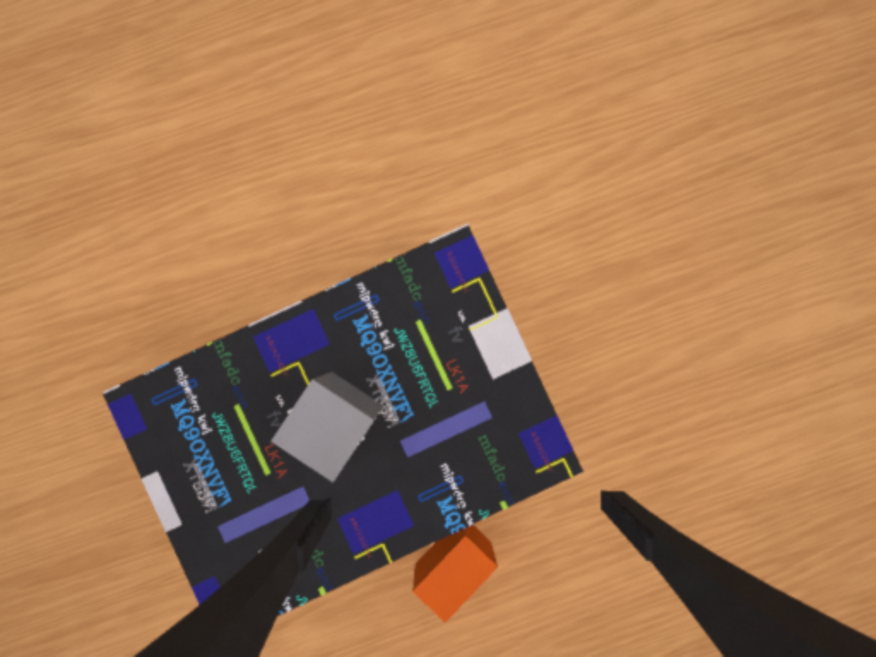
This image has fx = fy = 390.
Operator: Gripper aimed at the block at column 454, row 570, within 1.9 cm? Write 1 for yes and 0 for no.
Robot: 0
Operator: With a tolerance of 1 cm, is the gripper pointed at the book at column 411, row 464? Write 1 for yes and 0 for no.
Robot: 0
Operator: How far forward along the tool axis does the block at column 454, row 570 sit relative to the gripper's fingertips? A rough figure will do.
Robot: 3 cm
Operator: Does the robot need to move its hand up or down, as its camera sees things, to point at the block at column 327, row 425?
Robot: up
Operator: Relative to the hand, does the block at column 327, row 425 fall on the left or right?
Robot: left
